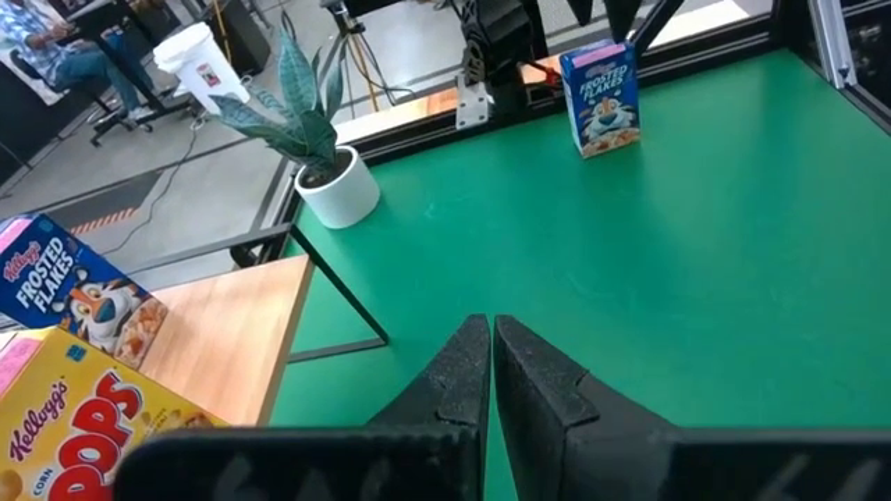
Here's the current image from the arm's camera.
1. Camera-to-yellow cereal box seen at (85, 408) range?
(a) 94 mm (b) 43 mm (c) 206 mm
(c)
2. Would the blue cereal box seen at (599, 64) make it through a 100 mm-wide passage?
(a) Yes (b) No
(a)
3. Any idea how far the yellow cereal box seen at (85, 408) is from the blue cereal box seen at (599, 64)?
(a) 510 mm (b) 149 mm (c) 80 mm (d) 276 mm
(a)
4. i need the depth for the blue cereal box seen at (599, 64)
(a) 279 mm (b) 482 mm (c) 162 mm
(b)
